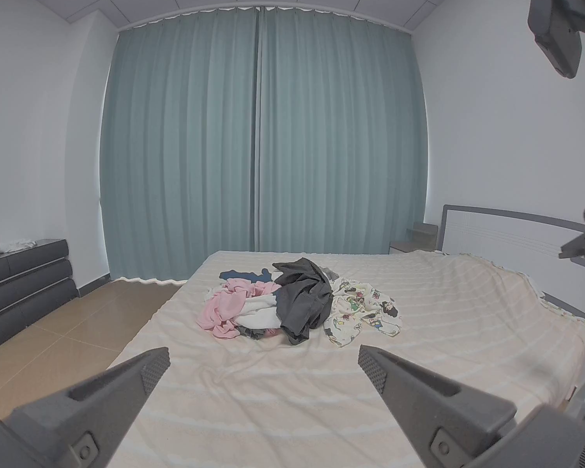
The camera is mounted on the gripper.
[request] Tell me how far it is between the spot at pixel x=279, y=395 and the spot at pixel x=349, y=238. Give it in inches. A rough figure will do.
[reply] 66 inches
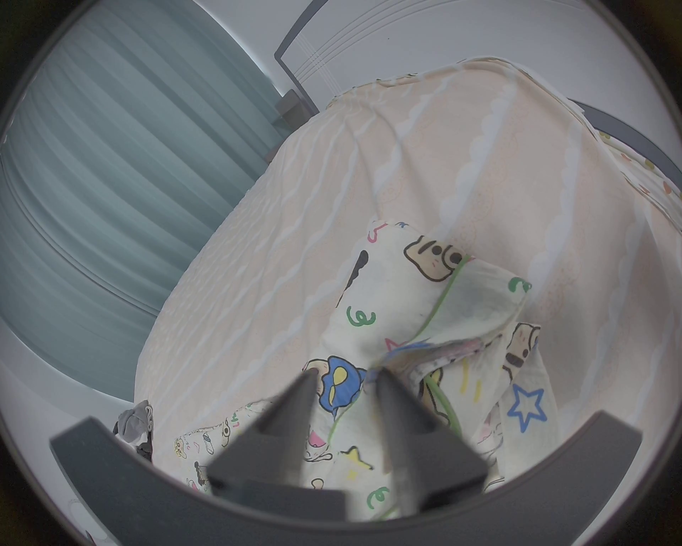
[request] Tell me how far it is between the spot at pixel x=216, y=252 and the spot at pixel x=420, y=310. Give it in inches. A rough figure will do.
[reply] 27 inches
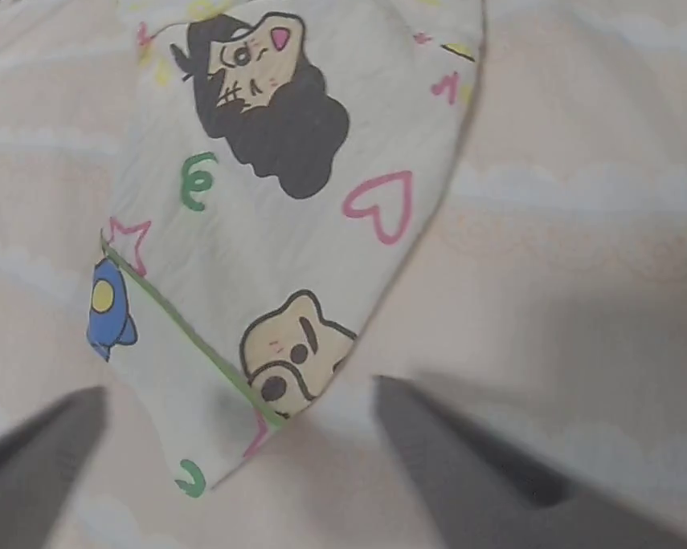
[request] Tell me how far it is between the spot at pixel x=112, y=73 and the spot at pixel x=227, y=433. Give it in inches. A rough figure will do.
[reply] 8 inches
